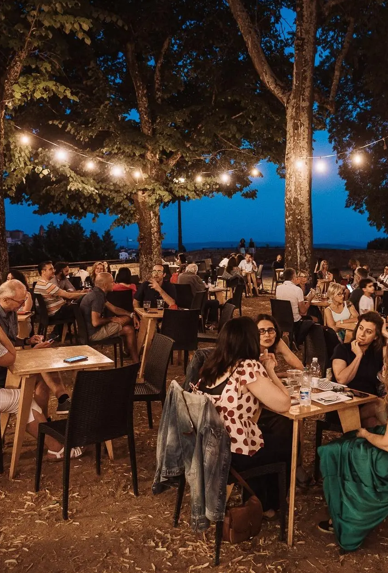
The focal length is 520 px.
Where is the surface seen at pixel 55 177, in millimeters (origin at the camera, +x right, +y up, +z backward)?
(-3980, 3132, -15080)

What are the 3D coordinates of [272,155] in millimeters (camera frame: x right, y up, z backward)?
(2443, 4098, -16413)

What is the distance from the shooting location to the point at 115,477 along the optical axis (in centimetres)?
395

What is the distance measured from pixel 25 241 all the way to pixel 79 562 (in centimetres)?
1956

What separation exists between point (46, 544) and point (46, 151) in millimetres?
12540

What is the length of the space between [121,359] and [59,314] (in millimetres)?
1857

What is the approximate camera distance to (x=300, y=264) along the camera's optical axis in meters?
10.8

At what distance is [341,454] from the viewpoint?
10.00ft

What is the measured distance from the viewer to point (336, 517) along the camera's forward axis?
9.82 ft

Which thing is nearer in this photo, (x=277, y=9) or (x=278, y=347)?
(x=278, y=347)

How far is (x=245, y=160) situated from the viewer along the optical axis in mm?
16584

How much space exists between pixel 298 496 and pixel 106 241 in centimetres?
1859

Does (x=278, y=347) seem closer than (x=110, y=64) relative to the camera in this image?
Yes

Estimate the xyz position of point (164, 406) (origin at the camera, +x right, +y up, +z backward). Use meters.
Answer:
(-0.17, -0.69, -3.01)

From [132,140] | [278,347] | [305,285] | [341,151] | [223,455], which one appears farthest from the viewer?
[341,151]

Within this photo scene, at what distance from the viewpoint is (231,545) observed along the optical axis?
3.05 meters

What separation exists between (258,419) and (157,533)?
93 centimetres

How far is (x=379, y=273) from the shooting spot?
2214cm

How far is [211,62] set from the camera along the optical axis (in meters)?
15.3

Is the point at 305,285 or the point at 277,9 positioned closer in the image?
the point at 305,285

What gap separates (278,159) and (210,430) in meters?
14.9

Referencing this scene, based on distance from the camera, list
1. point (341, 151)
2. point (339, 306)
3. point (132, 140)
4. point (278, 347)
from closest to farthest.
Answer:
point (278, 347), point (339, 306), point (132, 140), point (341, 151)

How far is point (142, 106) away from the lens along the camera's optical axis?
48.7 feet
